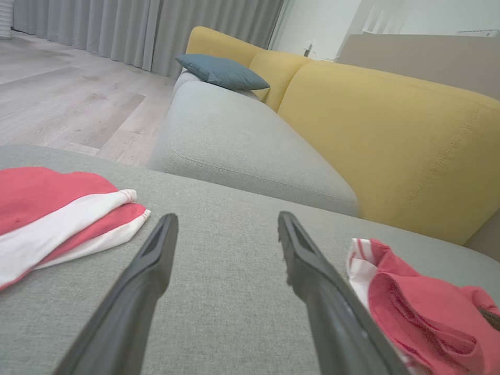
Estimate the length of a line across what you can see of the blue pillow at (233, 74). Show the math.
True size ≈ 64.4 cm
Endpoints: (176, 57), (269, 86)
Size in pixels = √((269 − 176)² + (86 − 57)²) = 97 px
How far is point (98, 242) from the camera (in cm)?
21.8
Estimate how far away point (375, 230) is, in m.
0.448
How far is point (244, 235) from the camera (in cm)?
30.1
